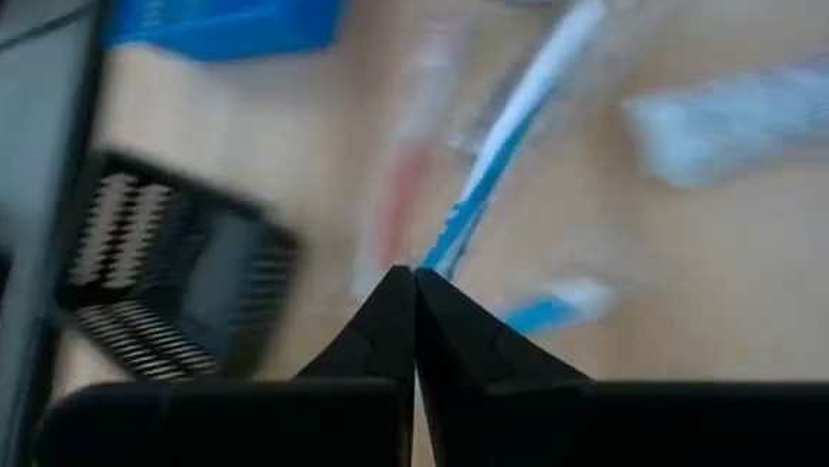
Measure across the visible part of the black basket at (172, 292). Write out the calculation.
True span: about 10.5 cm
Edge pixels: (131, 372), (204, 186)
Apparent span = sqrt((204 - 131)^2 + (372 - 186)^2) = 200 px
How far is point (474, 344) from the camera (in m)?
0.068
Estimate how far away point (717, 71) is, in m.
0.191
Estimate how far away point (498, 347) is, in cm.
6.7
